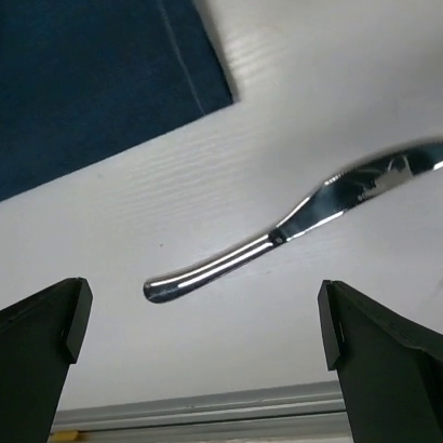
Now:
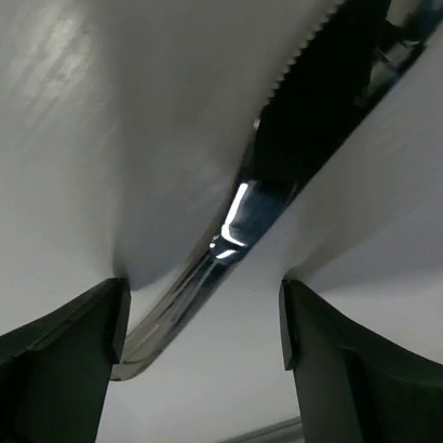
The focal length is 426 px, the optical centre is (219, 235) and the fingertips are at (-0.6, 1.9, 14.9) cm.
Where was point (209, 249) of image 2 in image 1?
[262, 236]
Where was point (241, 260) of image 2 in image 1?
[279, 246]
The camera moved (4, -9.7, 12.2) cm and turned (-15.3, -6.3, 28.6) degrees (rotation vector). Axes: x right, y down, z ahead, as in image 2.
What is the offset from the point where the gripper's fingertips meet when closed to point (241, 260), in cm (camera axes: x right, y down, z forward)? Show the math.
In image 1: (279, 246)
Lens distortion: small
Without the rotation = (279, 246) rotated by (15.3, 6.3, -28.6) degrees = (298, 89)
Shift in y = 89 - 260 = -171 px
Pixels from centre = 89 - 235 = -146 px
Depth = (focal length * move down - pixels from centre * move ahead) / shift = (426 * (-9.7) - (-146) * 12.2) / (-171) = (-4132.2 - (-1781.2)) / (-171) = -2351 / (-171) = 13.7 cm
Right of the camera = (x - centre x) * depth / focal length = (241 - 219) * 13.7 / 426 = 0.7 cm
Down from the camera = (y - centre y) * depth / focal length = (260 - 235) * 13.7 / 426 = 0.8 cm
Offset = (right, down, depth) - fingertips = (0.7, 0.8, 13.7) - (-0.6, 1.9, 14.9) = (1.3, -1.1, -1.2) cm
Between the fingers? maybe
